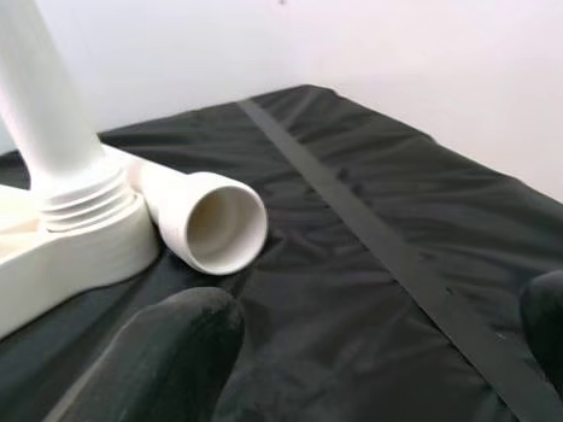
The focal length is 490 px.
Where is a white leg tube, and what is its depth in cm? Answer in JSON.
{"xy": [80, 188], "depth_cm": 26.4}
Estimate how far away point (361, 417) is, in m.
0.18
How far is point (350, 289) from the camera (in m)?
0.25
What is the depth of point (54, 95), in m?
0.26
